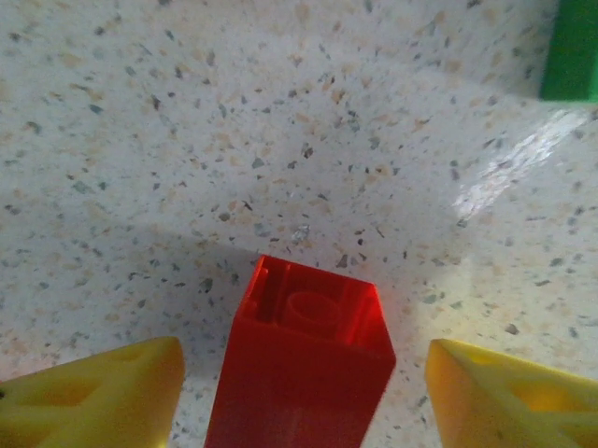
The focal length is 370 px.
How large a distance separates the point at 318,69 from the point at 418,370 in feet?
0.28

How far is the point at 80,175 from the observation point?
93 mm

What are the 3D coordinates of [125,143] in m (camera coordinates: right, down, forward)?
(-0.043, -0.020, 0.090)

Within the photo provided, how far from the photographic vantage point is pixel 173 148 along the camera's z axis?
3.53 inches

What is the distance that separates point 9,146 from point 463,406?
123 mm

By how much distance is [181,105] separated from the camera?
3.40 inches

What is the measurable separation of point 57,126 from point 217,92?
4.2 centimetres

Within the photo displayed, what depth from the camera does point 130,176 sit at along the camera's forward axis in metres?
0.09

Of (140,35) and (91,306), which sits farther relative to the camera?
(91,306)

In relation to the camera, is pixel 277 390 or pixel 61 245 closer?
pixel 277 390

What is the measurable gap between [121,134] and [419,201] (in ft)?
0.25

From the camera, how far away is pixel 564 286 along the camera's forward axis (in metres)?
0.09

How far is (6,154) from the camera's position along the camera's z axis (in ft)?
0.30

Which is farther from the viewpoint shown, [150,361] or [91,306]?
[91,306]

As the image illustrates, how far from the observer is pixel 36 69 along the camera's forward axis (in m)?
0.09

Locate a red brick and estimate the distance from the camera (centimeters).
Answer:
(299, 364), 6.8 centimeters

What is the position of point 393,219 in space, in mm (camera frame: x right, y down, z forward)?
(24, -1, 92)

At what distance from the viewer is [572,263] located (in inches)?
3.63
